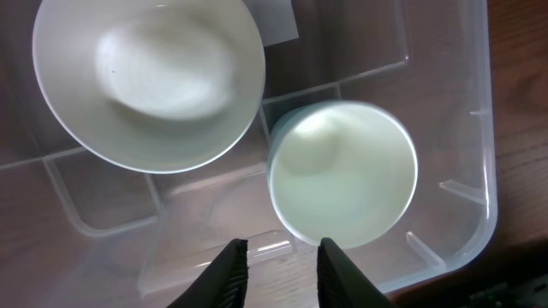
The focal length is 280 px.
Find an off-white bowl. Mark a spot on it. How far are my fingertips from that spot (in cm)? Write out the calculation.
Where the fingertips would meet: at (273, 252), depth ≈ 9.5 cm
Off-white bowl: at (149, 64), depth ≈ 19.6 cm
Forward = object depth - fingertip depth = 19.6 - 9.5 = 10.1 cm
Right of the fingertips ≈ -8.9 cm
Down from the fingertips ≈ -9.7 cm
Distance = √(forward² + right² + down²) = √(10.1² + (-8.9)² + (-9.7)²) = 16.6 cm
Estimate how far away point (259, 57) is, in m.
0.161
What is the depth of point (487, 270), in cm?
31.5
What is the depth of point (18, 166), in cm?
21.5
